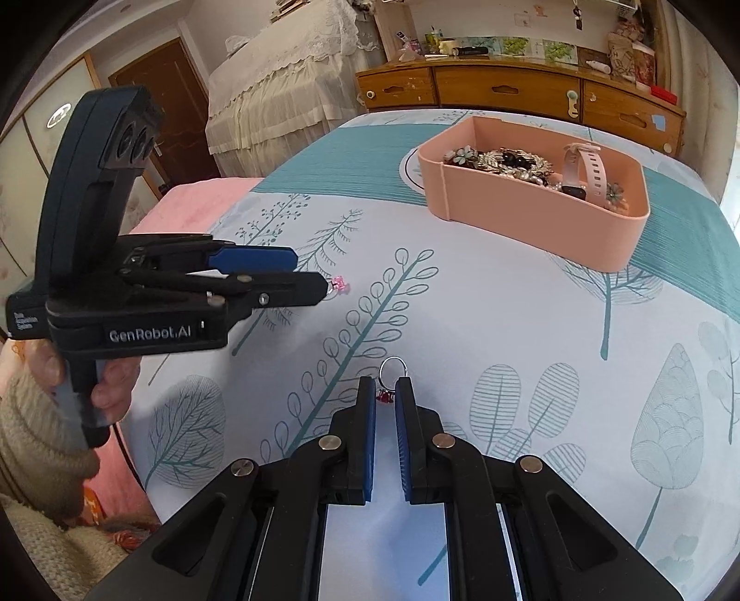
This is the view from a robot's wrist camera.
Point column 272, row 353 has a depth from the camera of 17 centimeters.
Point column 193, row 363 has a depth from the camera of 19 centimeters.
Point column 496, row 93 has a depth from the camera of 63 centimeters.
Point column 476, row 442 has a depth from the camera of 11 centimeters.
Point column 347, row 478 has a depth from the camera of 7 centimeters.
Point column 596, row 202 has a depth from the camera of 14 centimeters.
